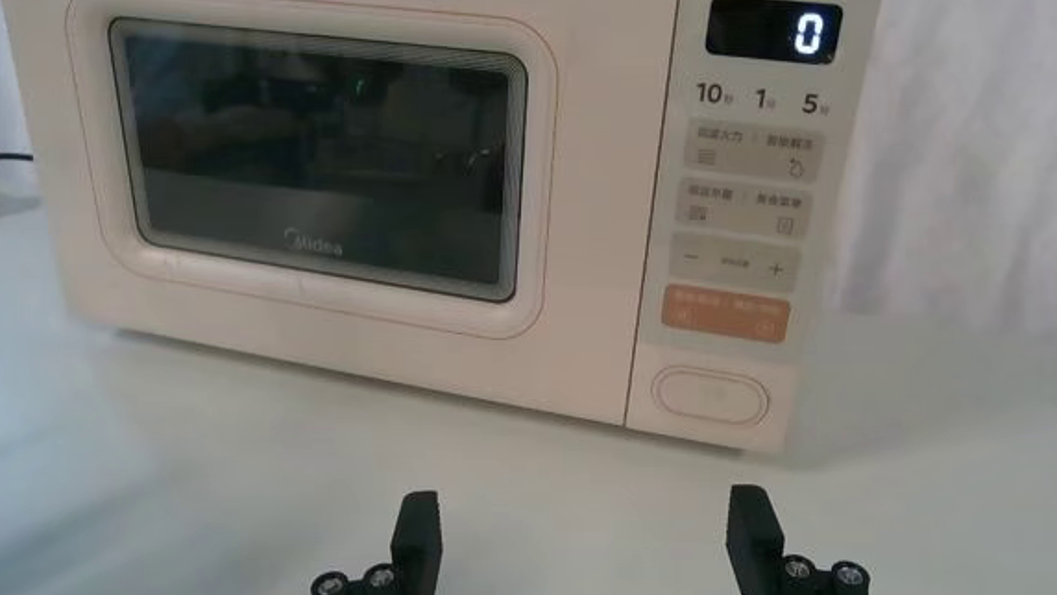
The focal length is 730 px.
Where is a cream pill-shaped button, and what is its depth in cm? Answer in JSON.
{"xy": [712, 392], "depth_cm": 36.8}
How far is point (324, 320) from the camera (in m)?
0.409
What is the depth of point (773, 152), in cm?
31.9
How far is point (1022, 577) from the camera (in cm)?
32.7
